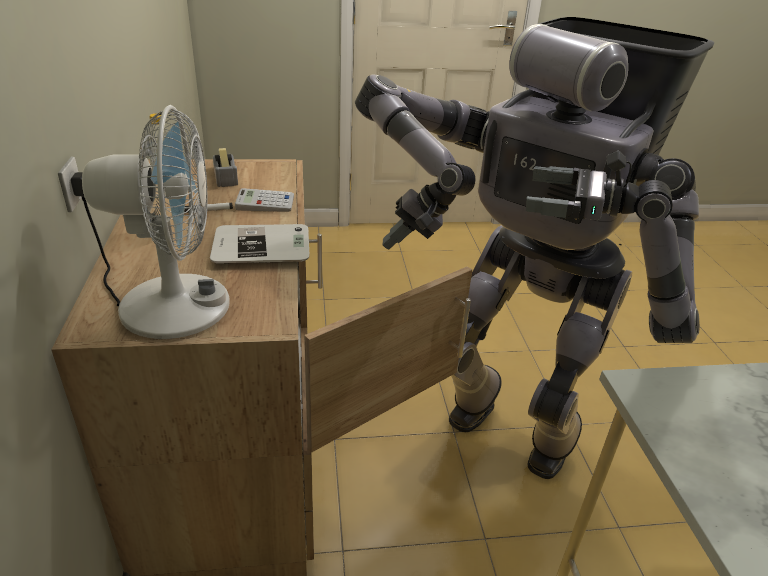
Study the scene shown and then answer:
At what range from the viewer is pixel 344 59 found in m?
2.754

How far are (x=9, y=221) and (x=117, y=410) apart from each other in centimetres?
42.2

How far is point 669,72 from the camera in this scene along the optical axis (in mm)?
1311

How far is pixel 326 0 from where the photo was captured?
262.1 cm

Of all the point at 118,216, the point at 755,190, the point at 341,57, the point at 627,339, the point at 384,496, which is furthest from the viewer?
the point at 755,190

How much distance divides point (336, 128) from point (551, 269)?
5.395 feet

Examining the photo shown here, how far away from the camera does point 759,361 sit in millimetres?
2446

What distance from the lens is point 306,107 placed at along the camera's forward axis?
2.867m

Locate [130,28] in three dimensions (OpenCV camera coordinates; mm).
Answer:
(-701, -718, 1675)

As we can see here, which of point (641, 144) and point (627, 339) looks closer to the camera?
point (641, 144)

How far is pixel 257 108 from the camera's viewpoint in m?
2.841

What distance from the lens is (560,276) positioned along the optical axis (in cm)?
163.8

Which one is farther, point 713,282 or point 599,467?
point 713,282

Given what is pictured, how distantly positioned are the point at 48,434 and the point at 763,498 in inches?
47.51

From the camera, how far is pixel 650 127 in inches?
52.84

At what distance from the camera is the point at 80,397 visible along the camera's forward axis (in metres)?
1.157

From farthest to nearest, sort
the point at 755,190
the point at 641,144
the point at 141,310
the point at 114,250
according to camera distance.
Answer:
1. the point at 755,190
2. the point at 114,250
3. the point at 641,144
4. the point at 141,310

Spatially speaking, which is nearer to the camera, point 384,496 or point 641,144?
point 641,144

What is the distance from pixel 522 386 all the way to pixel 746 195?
2.160 meters

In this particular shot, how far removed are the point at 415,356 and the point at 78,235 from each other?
76.8 cm

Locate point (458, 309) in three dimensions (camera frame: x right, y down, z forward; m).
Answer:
(0.176, 0.051, 1.434)

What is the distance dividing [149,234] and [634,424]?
3.094ft

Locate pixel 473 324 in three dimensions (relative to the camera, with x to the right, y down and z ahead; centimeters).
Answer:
(25.9, 10.6, 175.3)
